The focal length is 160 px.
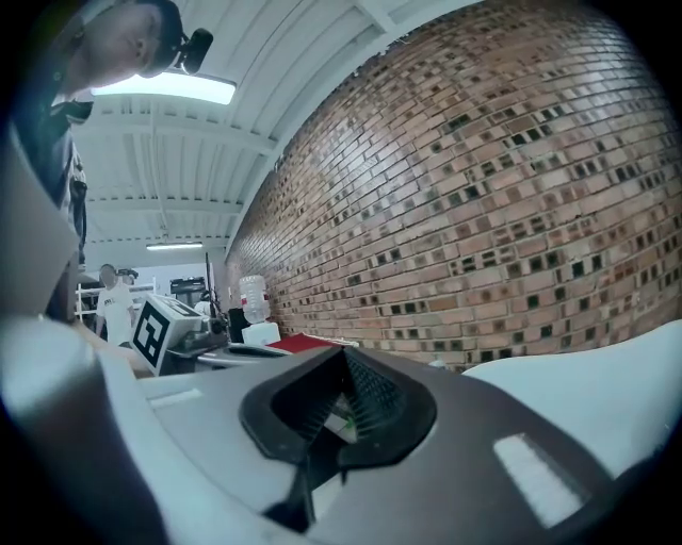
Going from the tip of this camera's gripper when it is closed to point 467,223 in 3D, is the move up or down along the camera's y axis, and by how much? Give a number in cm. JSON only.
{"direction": "up", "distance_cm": 22.0}

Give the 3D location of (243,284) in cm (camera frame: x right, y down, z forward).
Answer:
(-92.3, 13.9, 134.6)

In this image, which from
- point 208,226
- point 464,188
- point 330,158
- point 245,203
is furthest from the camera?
point 208,226

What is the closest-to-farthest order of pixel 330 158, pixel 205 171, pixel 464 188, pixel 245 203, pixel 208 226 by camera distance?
pixel 464 188 → pixel 330 158 → pixel 205 171 → pixel 245 203 → pixel 208 226

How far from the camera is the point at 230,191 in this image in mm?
2211

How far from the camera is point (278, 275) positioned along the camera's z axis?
4.916 ft

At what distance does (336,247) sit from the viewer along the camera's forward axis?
94.0 centimetres

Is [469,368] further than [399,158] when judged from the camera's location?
No

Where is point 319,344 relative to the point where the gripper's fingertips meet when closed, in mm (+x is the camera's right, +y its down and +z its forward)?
(-131, 362, 738)

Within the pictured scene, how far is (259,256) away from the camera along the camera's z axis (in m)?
1.86

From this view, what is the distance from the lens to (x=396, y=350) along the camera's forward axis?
0.72 meters

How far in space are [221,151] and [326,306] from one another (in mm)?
2263

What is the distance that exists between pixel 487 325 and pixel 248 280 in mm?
1655

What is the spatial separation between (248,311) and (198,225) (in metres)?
3.00

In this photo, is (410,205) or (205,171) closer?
(410,205)

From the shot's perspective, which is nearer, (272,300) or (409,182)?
(409,182)

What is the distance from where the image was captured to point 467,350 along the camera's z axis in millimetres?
501

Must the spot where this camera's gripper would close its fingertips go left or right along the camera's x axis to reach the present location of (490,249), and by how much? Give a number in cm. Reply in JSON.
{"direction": "right", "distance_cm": 50.9}

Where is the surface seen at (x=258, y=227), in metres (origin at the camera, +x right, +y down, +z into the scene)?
(-1.061, -0.526, 1.838)

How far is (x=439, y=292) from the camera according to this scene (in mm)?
576

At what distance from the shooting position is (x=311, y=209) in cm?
107.8

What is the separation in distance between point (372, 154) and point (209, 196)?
9.363ft

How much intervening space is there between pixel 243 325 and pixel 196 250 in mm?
3226

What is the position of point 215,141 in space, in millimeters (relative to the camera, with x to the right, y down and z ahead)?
(-1328, -1335, 1140)

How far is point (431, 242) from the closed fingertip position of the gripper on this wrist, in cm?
61.3

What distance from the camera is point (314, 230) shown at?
3.500 ft

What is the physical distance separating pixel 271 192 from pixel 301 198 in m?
0.65
